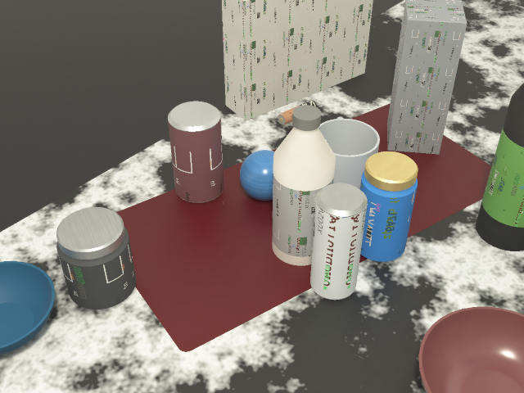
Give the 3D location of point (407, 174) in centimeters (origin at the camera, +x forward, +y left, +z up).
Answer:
(72.9, -15.9, 2.4)

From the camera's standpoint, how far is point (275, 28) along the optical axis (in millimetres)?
970

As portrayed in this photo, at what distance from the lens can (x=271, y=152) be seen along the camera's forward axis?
0.862 meters

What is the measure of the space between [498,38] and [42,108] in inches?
72.97

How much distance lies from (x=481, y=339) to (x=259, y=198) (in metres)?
0.325

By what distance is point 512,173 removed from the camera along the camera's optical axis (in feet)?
2.469

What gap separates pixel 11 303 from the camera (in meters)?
0.746

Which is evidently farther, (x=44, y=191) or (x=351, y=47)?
(x=44, y=191)

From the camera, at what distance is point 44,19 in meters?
3.177

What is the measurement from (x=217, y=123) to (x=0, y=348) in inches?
13.97

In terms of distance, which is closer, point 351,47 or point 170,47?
point 351,47

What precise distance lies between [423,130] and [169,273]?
0.417 meters

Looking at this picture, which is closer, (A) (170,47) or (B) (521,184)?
(B) (521,184)

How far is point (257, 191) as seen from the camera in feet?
2.801

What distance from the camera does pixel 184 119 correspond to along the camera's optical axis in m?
0.818

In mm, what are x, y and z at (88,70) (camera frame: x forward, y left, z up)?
(2805, 730, 533)

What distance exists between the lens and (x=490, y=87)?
1115 mm
